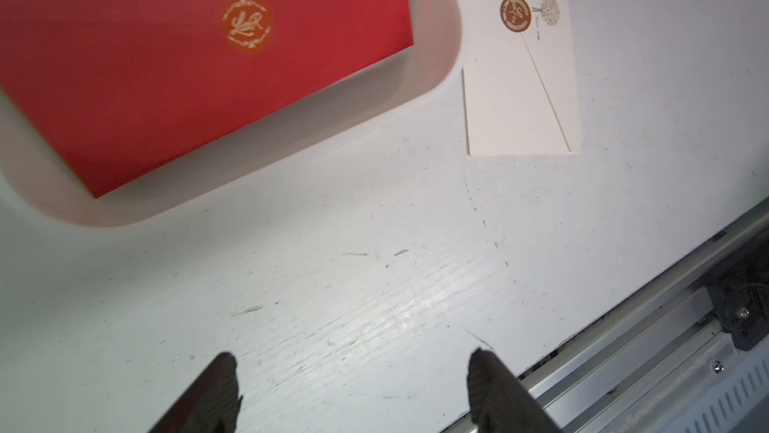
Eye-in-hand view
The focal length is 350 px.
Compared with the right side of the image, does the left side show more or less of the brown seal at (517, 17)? less
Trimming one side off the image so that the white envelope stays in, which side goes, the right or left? left
